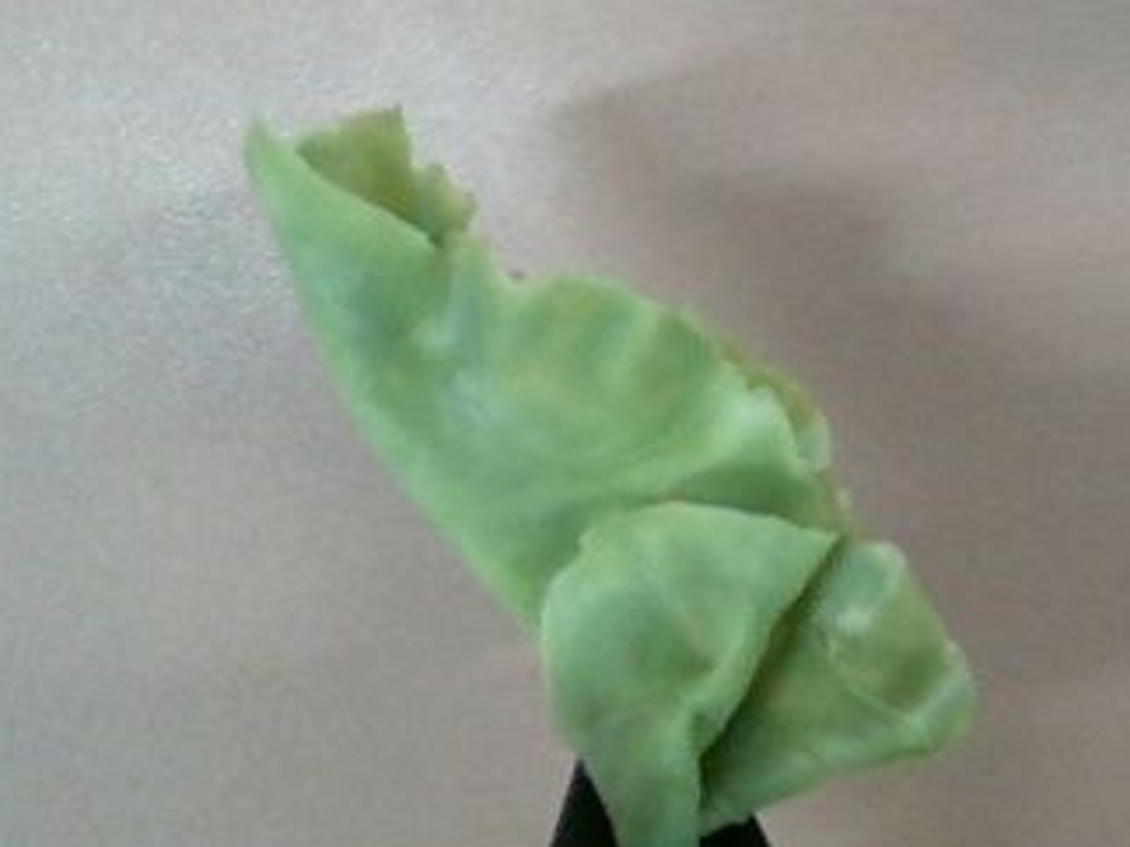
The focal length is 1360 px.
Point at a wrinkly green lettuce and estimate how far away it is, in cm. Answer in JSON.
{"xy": [627, 481], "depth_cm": 12.8}
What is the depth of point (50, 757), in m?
0.224
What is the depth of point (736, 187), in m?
0.200
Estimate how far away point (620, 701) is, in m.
0.126
